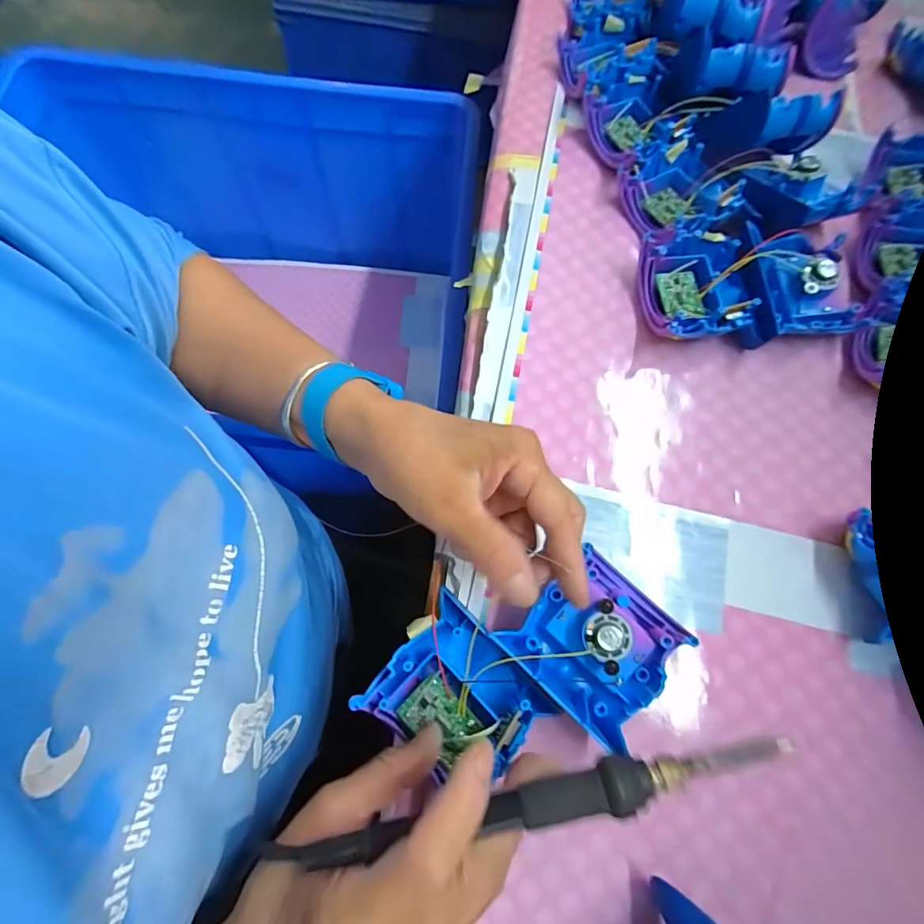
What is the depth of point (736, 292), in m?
0.328
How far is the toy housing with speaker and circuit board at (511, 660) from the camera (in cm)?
26.3
